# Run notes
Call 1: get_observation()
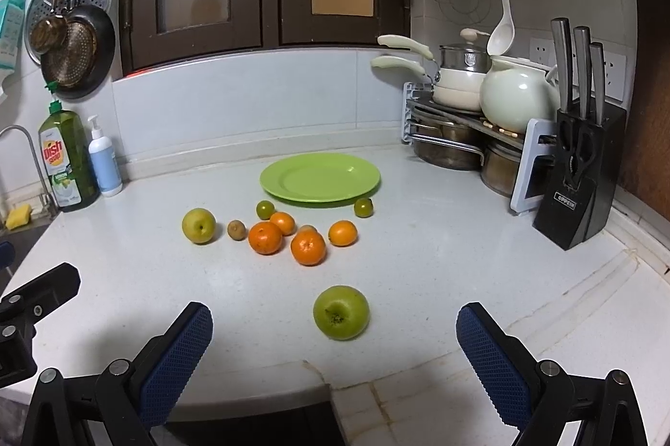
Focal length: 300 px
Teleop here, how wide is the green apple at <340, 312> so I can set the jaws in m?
0.051 m
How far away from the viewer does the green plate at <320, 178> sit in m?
0.566 m
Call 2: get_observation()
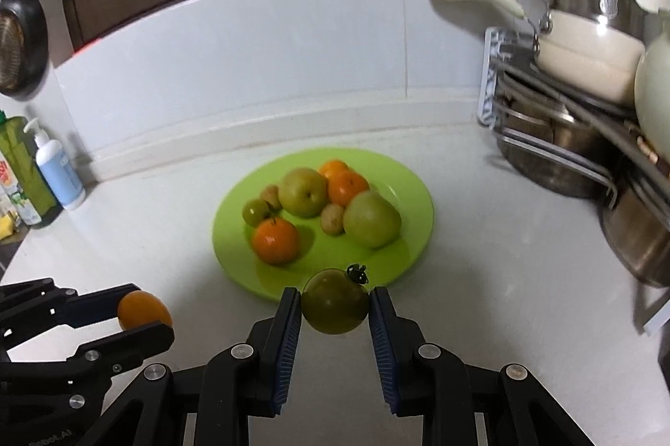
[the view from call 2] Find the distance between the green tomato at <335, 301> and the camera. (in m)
0.111 m
